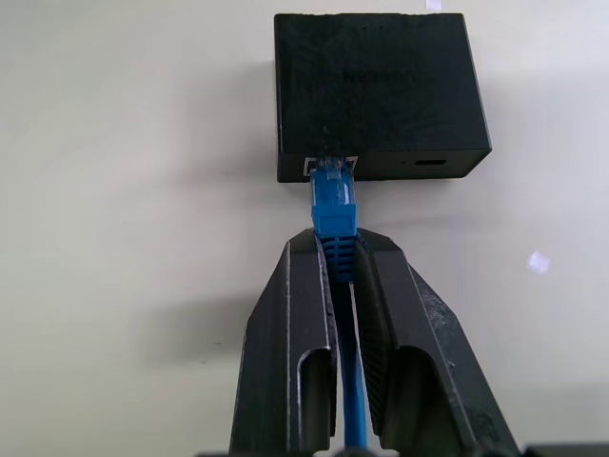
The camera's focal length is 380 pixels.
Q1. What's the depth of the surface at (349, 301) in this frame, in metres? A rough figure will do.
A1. 0.09

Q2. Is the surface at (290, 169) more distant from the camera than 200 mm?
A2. no

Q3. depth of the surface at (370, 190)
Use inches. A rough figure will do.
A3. 4

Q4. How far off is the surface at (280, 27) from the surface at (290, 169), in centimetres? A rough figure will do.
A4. 4

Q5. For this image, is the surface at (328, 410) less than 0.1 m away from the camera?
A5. yes

